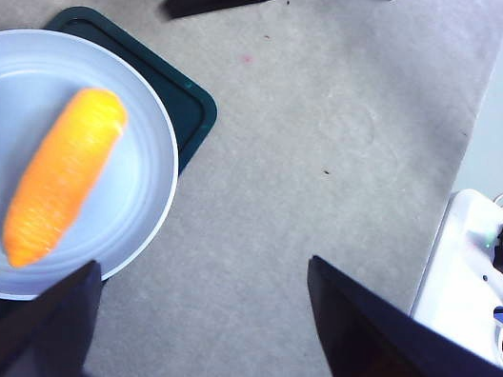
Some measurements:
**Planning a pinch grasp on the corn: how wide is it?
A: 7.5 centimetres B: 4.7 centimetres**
B

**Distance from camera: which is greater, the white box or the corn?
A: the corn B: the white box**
B

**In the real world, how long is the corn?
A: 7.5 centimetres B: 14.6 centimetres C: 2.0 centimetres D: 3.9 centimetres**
B

